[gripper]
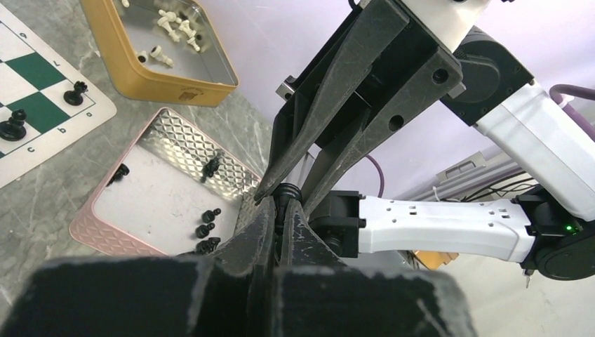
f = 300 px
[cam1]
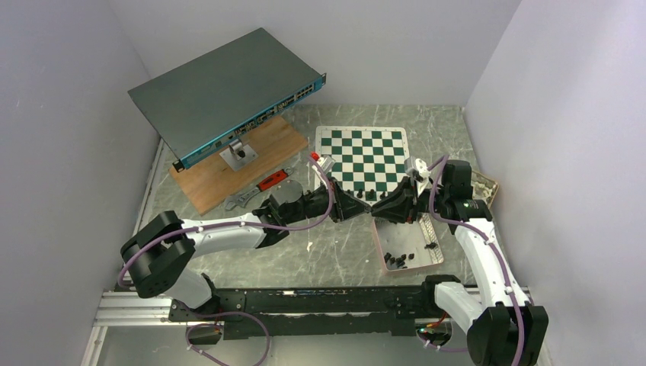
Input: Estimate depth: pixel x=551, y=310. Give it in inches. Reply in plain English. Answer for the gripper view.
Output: Roughly 43.7 in.
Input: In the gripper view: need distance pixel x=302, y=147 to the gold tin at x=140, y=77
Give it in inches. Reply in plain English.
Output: Estimated: 12.0 in.
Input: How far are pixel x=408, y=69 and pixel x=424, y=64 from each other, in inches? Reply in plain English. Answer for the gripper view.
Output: About 0.4 in apart.
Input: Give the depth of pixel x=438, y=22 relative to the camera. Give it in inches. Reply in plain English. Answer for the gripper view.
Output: Somewhere near 6.4 in.
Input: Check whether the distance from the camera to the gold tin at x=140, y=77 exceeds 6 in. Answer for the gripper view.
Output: Yes.
